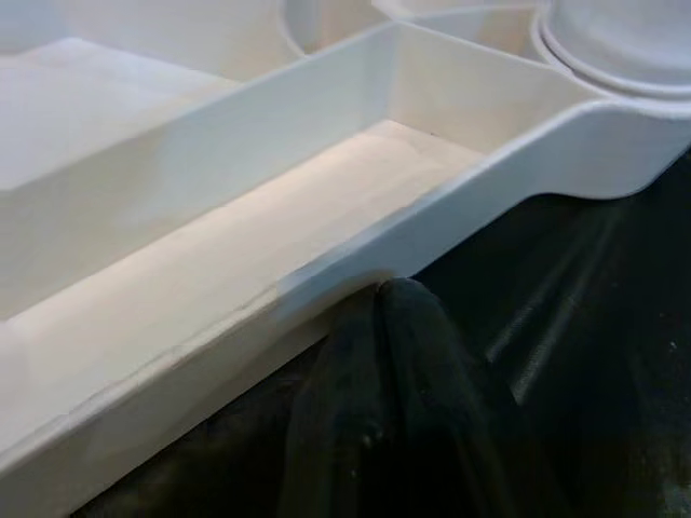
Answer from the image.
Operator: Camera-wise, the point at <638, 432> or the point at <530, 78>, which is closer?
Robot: point at <638, 432>
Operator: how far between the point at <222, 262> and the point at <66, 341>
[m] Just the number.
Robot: 0.041
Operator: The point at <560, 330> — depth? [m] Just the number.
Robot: 0.108
